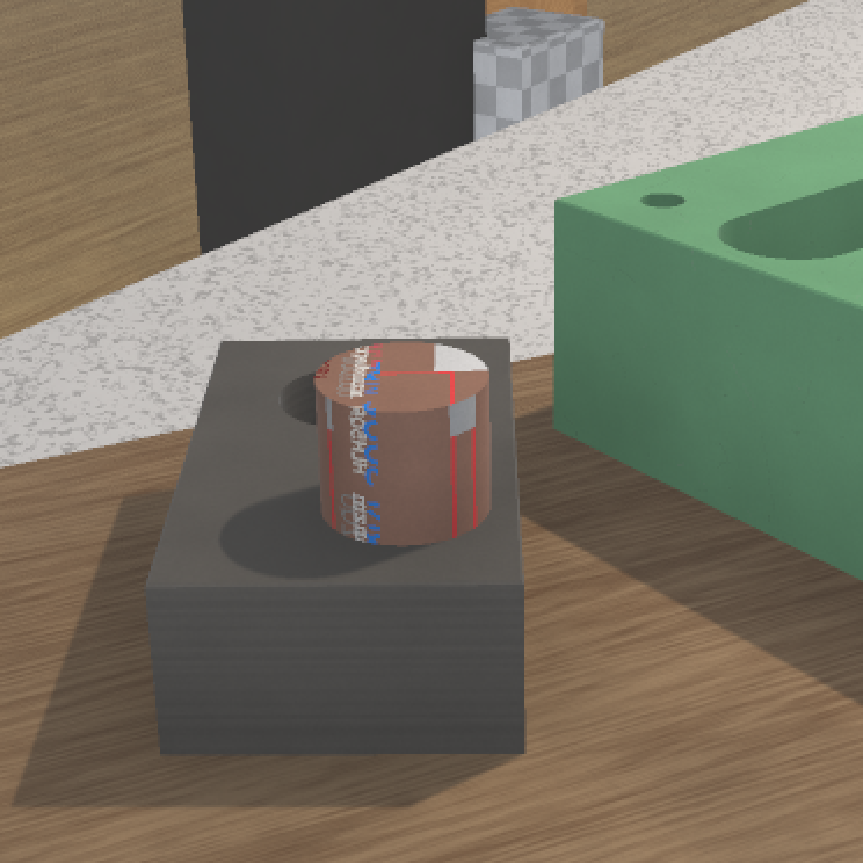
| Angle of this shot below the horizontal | 25 degrees |
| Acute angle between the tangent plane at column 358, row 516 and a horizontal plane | 90 degrees |
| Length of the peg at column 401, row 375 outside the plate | 2.8 cm |
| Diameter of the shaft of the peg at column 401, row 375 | 3.3 cm |
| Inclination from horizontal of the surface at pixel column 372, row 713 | 90 degrees |
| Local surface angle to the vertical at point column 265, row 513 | 90 degrees |
